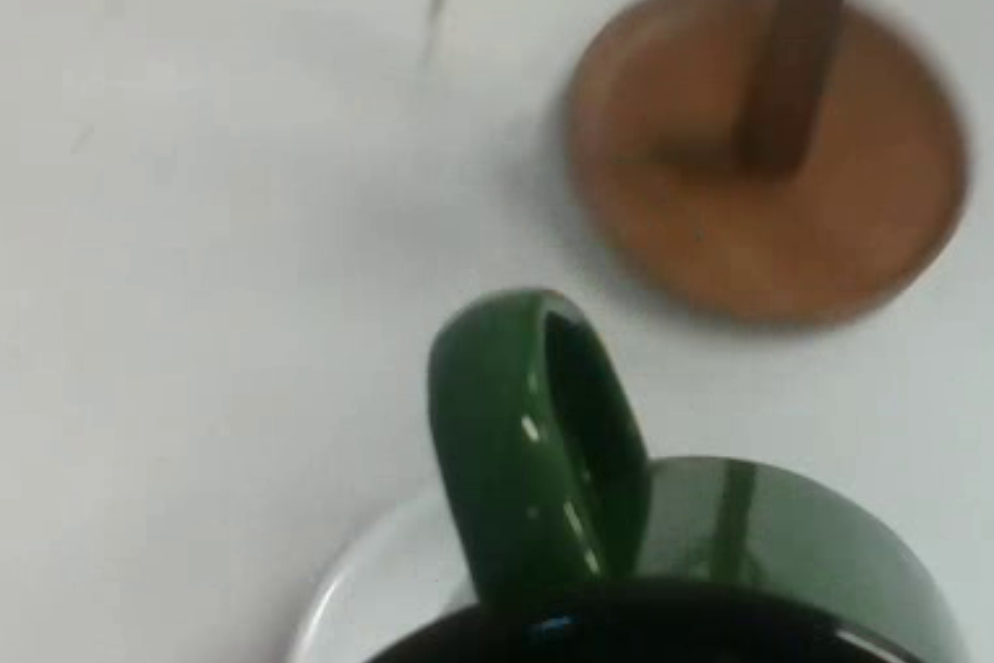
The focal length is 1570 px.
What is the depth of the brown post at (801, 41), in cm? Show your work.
True span ≈ 2.3 cm
Opposite edges: (766, 33), (832, 49)
Apparent span = √((832 - 766)² + (49 - 33)²) = 68 px
Distance = focal length × true span / apparent span = 1570 × 2.3 / 68 = 53.1 cm
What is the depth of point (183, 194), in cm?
54.8
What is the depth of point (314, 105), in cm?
57.0
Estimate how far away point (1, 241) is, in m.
0.530
